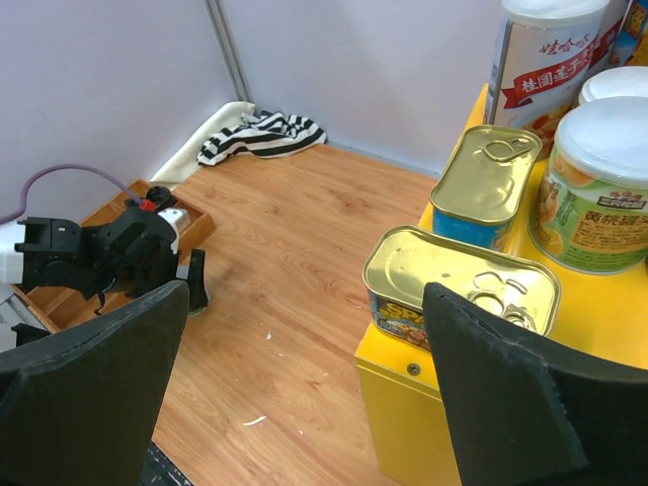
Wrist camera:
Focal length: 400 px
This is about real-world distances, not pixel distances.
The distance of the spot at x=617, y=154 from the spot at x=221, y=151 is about 903 mm.
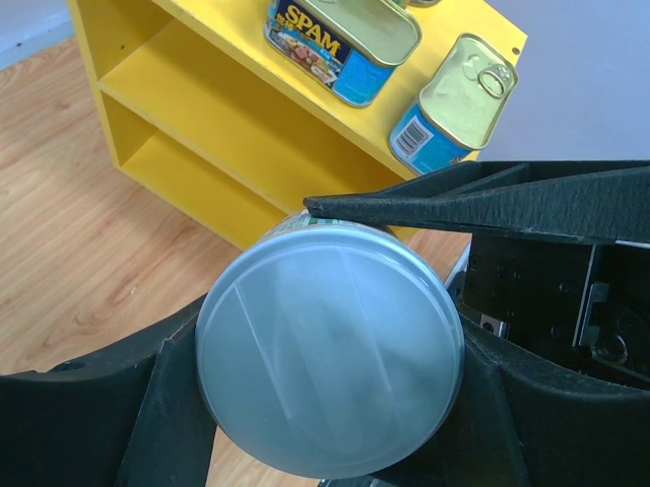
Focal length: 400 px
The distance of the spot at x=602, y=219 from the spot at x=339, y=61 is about 209 mm.
